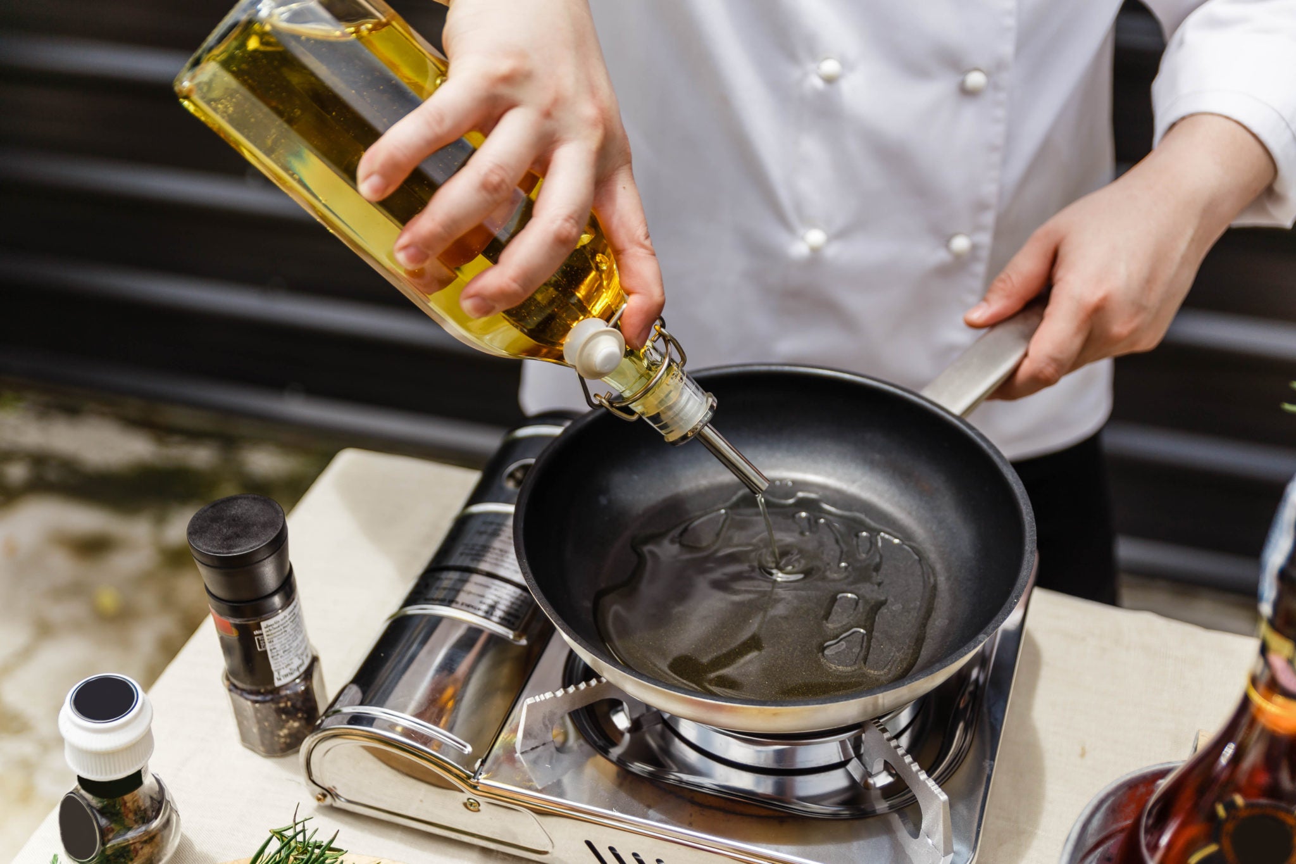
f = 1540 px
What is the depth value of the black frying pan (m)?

about 0.842 m

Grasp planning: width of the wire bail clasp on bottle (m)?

about 0.036 m

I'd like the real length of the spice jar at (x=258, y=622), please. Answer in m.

about 0.126 m

